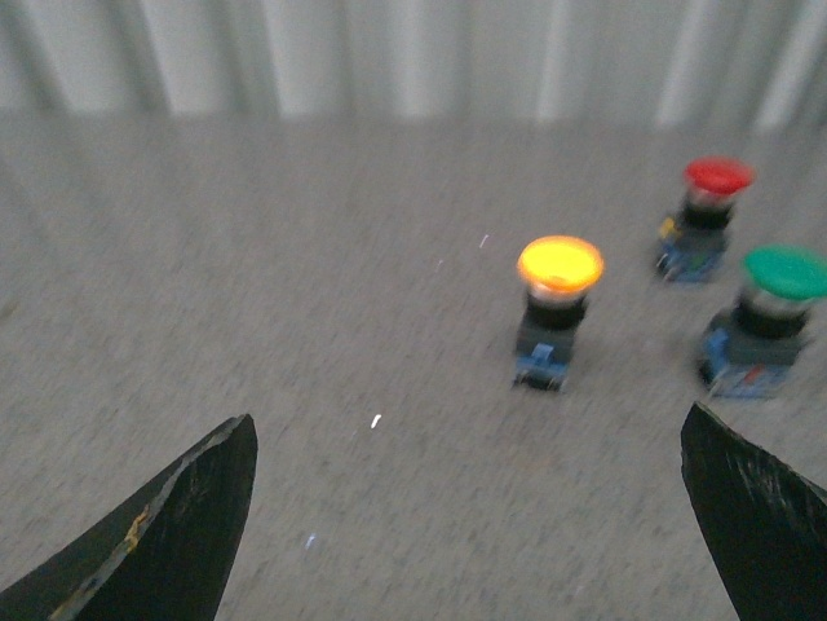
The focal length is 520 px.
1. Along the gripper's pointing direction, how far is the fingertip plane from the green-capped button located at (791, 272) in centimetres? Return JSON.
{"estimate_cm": 13.4}
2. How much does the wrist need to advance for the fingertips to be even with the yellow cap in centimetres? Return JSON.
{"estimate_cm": 14.3}
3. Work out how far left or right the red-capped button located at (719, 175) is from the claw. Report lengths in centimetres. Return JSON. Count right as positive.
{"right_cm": 18.0}
